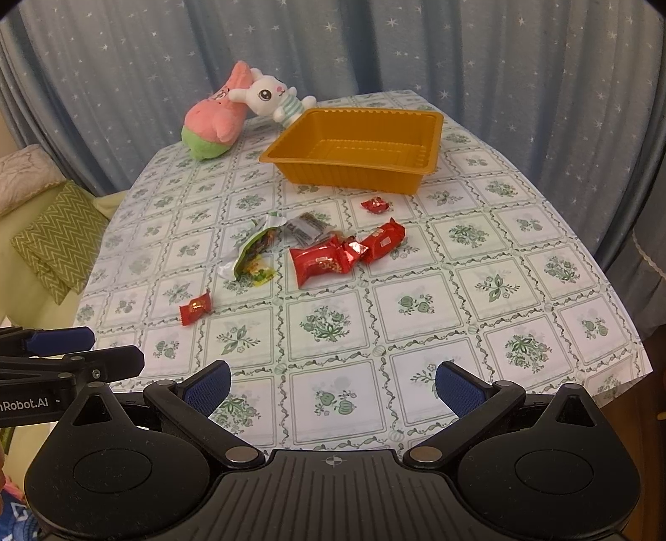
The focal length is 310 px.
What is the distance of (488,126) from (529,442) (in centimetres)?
109.9

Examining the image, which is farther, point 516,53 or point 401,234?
point 516,53

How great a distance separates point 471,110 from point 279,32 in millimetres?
652

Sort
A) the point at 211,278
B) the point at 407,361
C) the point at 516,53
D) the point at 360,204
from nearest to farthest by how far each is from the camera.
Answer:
the point at 407,361
the point at 211,278
the point at 360,204
the point at 516,53

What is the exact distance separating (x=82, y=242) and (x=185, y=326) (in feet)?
3.60

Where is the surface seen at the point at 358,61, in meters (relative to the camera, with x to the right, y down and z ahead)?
(0.076, -0.634, 0.795)

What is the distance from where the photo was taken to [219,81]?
0.92m

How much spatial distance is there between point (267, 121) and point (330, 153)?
32.4 cm

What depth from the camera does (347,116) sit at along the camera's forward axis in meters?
0.57

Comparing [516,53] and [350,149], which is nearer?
[350,149]

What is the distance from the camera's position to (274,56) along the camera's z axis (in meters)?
0.80

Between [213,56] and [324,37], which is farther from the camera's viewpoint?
[213,56]

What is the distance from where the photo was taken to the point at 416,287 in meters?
0.35

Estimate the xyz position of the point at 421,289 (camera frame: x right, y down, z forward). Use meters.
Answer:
(0.100, 0.021, 0.346)

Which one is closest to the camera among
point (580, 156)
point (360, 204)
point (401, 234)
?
point (401, 234)

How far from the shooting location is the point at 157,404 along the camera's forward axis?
0.07 metres

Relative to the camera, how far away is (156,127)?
98.8 centimetres

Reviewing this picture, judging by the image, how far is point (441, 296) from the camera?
33.6cm

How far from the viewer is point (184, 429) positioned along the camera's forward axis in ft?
0.21

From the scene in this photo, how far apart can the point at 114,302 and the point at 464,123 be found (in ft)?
3.54

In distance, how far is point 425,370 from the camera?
28.2cm

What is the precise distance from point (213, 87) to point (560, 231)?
110.6 cm

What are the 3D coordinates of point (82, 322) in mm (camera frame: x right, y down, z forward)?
(-425, 80, 401)
